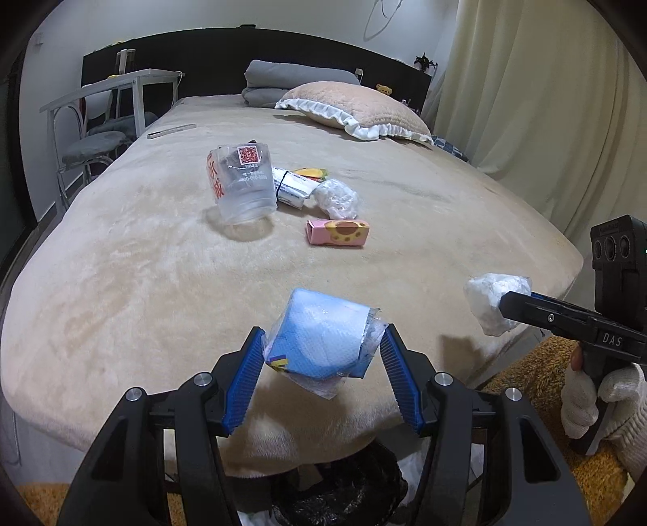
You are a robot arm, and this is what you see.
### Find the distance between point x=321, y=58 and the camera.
143.6 cm.

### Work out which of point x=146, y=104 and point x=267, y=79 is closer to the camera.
Point x=267, y=79.

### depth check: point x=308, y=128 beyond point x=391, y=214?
Yes.

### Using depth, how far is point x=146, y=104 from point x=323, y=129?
155.3 cm.

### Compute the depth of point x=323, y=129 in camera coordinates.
74.6 cm.

